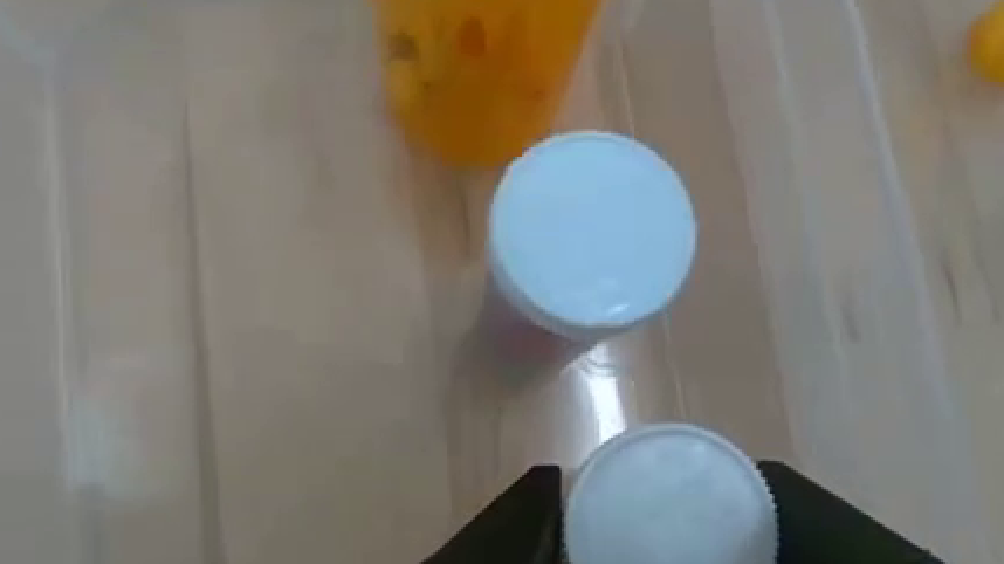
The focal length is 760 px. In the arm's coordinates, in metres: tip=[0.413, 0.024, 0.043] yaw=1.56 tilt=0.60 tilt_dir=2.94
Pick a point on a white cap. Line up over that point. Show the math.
White cap: at (670, 534)
Spot straight below the gripper: (636, 486)
Gap right in the image ≈ 0.000 m
Gap up in the image ≈ -0.007 m
Image right, in the arm's axes = (cos(yaw), sin(yaw)) = (cos(1.56), sin(1.56)) = (0.011, 1.000)
Image up, in the arm's axes = (-sin(yaw), cos(yaw)) = (-1.000, 0.011)
Move = gap right × image right + gap up × image up = 0.000 × (0.011, 1.000) + (-0.007) × (-1.000, 0.011) = (0.007, 0.000) m
New position = tip + move = (0.413, 0.024) + (0.007, 0.000) = (0.420, 0.024) m
Length of the move = √(0.007² + 0.000²) = 0.007 m
Lined up before moving (within 0.02 m)? 0.007 < 0.02, so yes
